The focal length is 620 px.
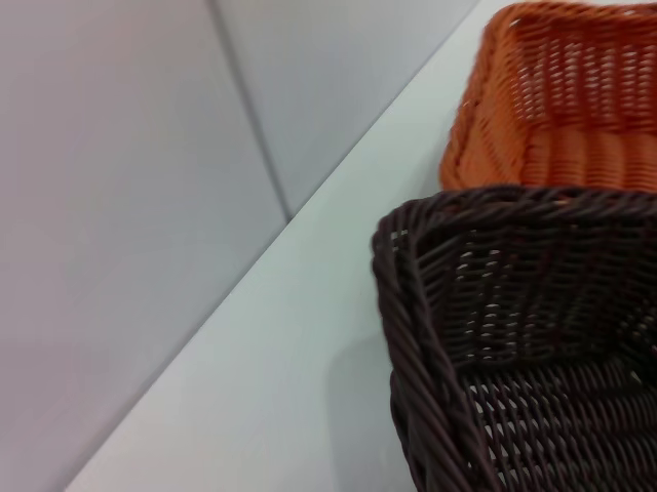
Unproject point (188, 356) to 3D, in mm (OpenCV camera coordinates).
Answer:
(-92, 75, 435)

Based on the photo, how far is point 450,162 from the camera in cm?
46.4

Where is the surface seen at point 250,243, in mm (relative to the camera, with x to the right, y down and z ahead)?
(-55, -4, 489)

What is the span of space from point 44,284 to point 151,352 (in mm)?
110

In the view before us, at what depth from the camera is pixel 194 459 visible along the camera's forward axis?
383 mm

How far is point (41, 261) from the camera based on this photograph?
13.27 inches

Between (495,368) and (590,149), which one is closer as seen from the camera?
(495,368)

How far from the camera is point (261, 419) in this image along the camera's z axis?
392 millimetres

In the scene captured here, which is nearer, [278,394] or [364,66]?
[278,394]

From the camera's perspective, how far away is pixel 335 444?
1.213 feet

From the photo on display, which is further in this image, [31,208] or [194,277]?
[194,277]

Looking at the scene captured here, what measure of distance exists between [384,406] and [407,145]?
246mm

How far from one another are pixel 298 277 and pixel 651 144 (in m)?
0.322

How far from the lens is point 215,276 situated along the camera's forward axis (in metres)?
0.466

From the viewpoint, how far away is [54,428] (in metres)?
0.386

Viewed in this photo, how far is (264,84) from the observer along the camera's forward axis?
1.439 ft

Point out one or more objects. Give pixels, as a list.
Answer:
- brown basket (513, 339)
- orange basket (565, 92)

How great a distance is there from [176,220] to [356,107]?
0.700 ft
